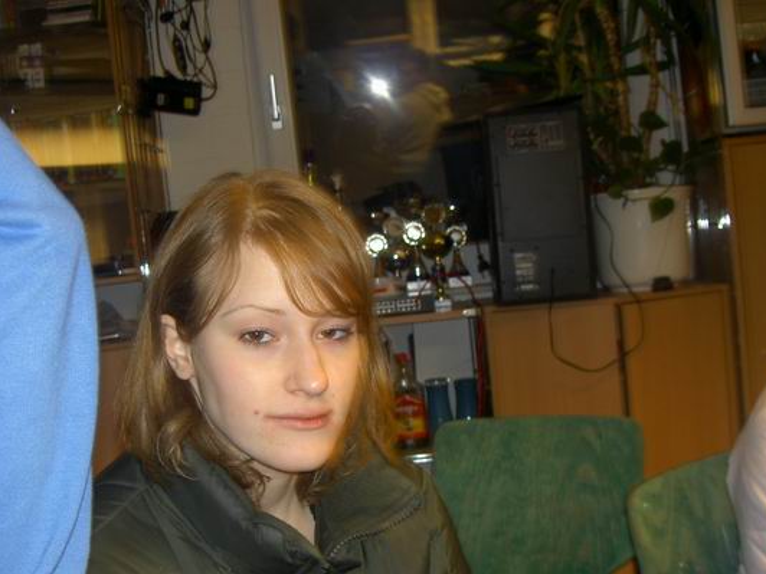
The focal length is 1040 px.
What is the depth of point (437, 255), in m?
2.655
